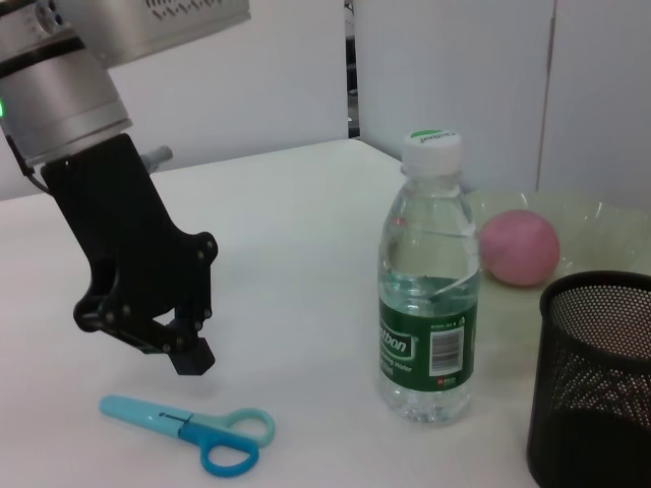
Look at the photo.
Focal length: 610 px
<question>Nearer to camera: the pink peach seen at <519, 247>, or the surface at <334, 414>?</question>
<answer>the surface at <334, 414></answer>
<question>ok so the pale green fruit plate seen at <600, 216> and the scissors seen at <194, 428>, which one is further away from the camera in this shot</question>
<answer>the pale green fruit plate</answer>
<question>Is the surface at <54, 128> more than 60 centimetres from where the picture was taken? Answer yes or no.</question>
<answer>no</answer>
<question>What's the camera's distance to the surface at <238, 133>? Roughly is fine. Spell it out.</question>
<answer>ninety centimetres</answer>
